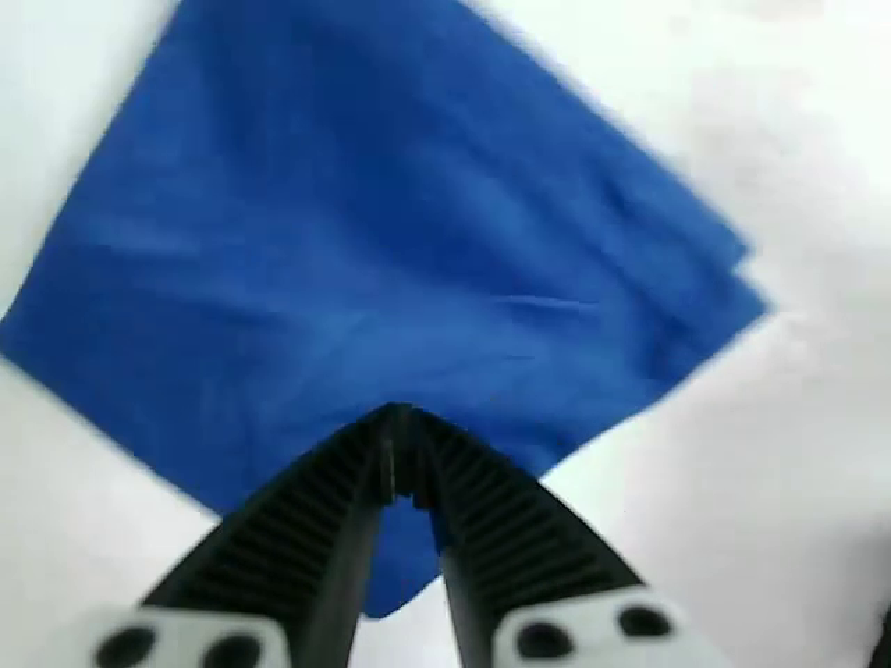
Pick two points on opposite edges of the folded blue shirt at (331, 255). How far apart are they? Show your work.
Real size ~ 17.0 cm
Opposite edges: (127, 99), (579, 444)
Apparent size = sqrt((579 - 127)**2 + (444 - 99)**2) = 569 px
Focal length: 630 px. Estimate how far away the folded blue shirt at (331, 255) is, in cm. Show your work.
Distance = focal length * real size / apparent size = 630 * 17.0 / 569 = 18.8 cm
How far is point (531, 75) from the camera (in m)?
0.170
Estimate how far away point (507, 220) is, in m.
0.184
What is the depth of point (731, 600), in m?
0.236
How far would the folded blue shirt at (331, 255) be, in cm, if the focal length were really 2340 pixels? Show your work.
Distance = focal length * real size / apparent size = 2340 * 17.0 / 569 = 69.9 cm
